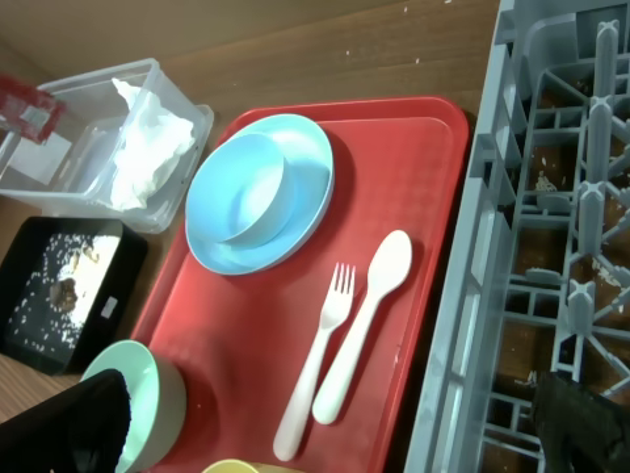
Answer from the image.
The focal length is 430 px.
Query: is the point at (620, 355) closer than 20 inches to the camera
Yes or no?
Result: yes
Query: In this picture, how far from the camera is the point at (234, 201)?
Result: 18.5 inches
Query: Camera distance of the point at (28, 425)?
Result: 2.7 inches
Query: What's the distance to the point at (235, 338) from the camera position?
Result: 15.7 inches
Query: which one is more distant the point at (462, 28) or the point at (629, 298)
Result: the point at (462, 28)
